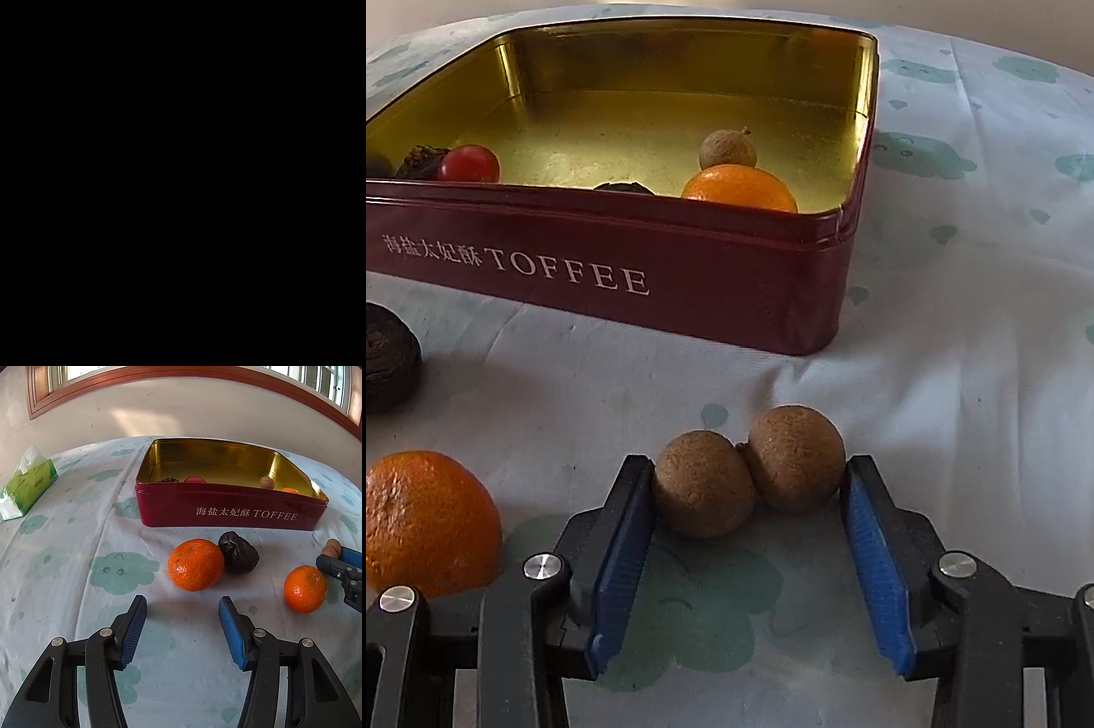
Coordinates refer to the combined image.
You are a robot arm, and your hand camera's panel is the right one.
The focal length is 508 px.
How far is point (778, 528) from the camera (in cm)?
12.0
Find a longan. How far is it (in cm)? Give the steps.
Pixel: (728, 149)
Edges: (699, 150), (755, 147)
Apparent size = √((755 - 699)² + (150 - 147)²) = 56 px
Physical size ≈ 2.3 cm
Depth = focal length · physical size / apparent size = 508 · 2.3 / 56 = 20.9 cm
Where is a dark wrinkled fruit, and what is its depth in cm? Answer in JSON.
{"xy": [373, 358], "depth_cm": 12.8}
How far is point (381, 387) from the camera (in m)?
0.127
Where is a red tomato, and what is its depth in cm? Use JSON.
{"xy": [469, 165], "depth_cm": 19.1}
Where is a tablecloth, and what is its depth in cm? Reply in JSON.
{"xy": [1039, 318], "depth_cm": 16.0}
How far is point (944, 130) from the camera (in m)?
0.250
